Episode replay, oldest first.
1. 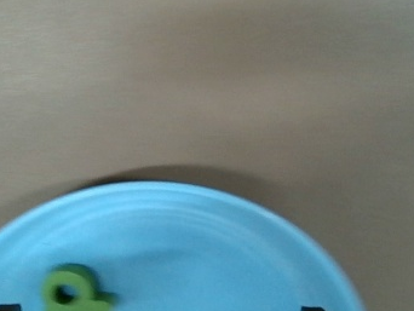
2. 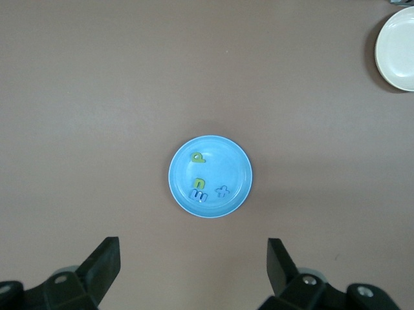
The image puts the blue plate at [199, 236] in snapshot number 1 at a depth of 217 mm.
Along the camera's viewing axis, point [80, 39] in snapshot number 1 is 200 mm out.
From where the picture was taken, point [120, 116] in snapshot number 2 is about 600 mm away.
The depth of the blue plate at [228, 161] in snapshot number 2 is 617 mm.
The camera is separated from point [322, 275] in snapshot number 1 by 207 mm.
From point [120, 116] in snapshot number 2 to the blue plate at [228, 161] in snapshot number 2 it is 283 mm.
